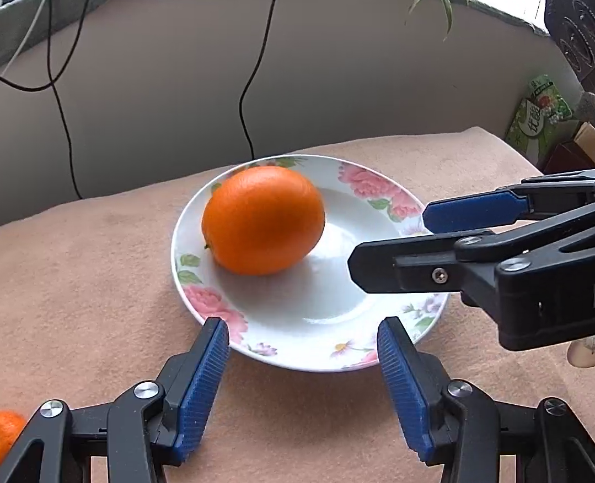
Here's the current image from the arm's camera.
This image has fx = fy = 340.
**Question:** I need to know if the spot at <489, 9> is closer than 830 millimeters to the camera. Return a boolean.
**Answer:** True

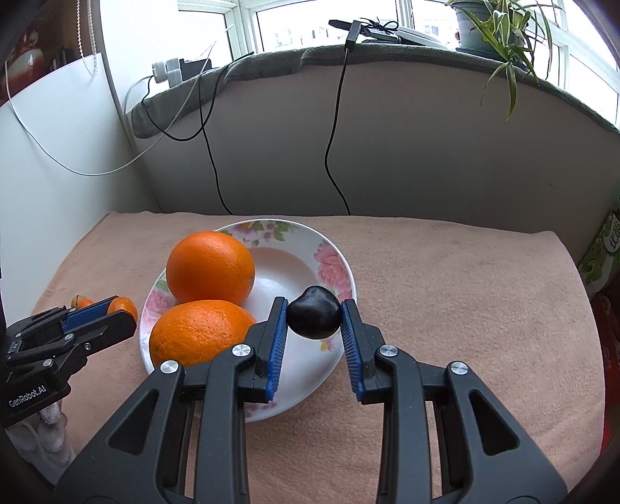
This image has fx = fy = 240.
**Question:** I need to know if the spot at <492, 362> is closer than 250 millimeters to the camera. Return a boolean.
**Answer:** True

